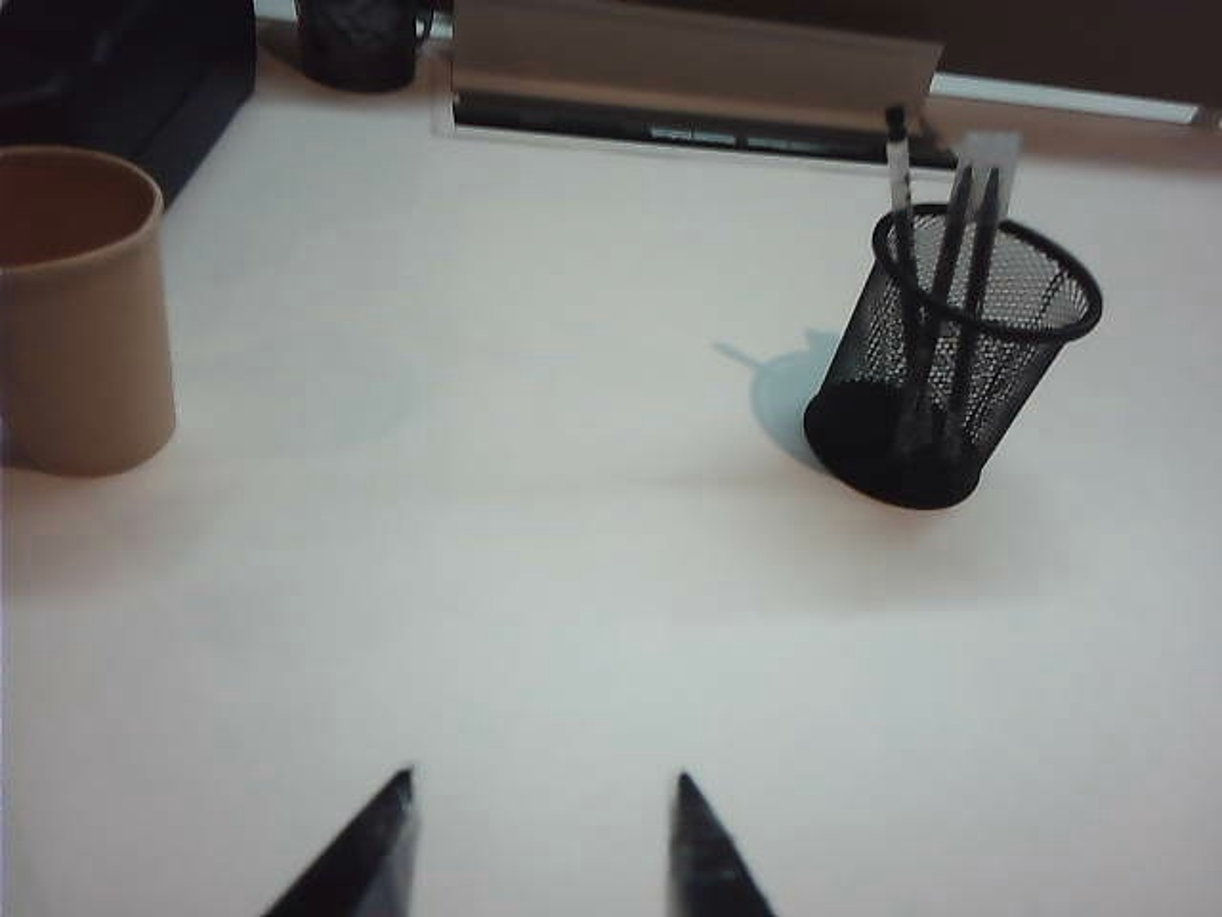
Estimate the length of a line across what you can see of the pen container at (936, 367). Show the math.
Actual span: about 12.7 cm
Edge pixels: (899, 505), (1006, 222)
Span in the image = sqrt((1006 - 899)^2 + (505 - 222)^2) = 303 px
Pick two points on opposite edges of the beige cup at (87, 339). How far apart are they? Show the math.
Actual span: about 11.1 cm
Edge pixels: (87, 151), (87, 474)
Span in the image = 474 - 151 = 323 px
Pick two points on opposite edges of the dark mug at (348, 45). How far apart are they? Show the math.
Actual span: about 7.3 cm
Edge pixels: (300, 45), (417, 45)
Span in the image = 417 - 300 = 117 px
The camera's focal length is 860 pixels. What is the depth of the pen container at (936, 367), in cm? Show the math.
Depth = focal length * actual span / span in the image = 860 * 12.7 / 303 = 36.0 cm
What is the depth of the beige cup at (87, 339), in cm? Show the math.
Depth = focal length * actual span / span in the image = 860 * 11.1 / 323 = 29.6 cm
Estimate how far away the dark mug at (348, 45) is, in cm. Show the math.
Depth = focal length * actual span / span in the image = 860 * 7.3 / 117 = 53.7 cm
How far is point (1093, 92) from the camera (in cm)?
75.4
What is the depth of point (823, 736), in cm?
29.2
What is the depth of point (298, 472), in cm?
33.4
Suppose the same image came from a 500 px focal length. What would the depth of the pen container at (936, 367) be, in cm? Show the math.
Depth = focal length * actual span / span in the image = 500 * 12.7 / 303 = 21.0 cm
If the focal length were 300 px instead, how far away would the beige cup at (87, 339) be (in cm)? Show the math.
Depth = focal length * actual span / span in the image = 300 * 11.1 / 323 = 10.3 cm
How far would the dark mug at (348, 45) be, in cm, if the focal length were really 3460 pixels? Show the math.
Depth = focal length * actual span / span in the image = 3460 * 7.3 / 117 = 215.9 cm
